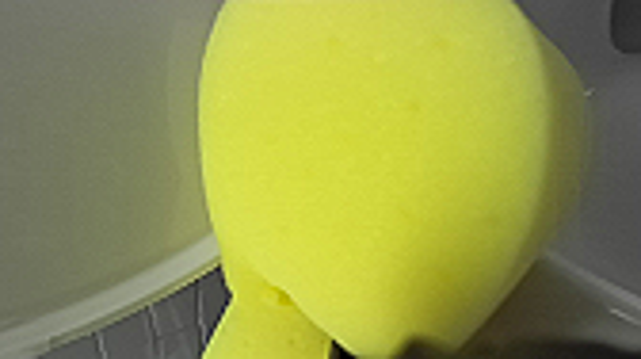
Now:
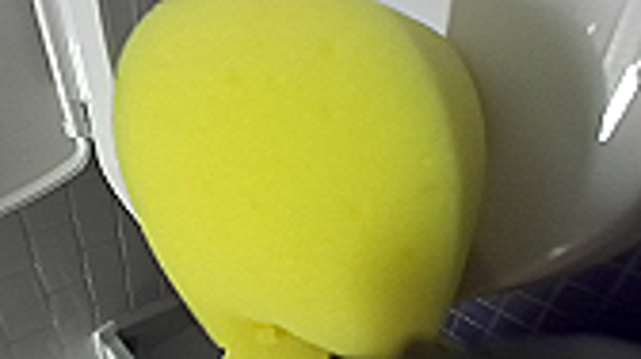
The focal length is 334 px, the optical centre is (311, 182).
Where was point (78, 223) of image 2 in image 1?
hidden
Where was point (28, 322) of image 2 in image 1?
out of view
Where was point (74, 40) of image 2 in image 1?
out of view
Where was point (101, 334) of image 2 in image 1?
out of view
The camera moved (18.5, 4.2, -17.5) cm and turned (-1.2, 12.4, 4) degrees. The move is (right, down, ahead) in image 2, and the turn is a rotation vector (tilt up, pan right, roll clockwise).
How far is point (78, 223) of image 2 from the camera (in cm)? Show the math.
Same point in image 1: hidden, so can't triangulate
Depth ≈ 68.8 cm
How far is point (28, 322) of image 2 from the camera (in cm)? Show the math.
Same point in image 1: out of view, so can't triangulate
Depth ≈ 68.1 cm
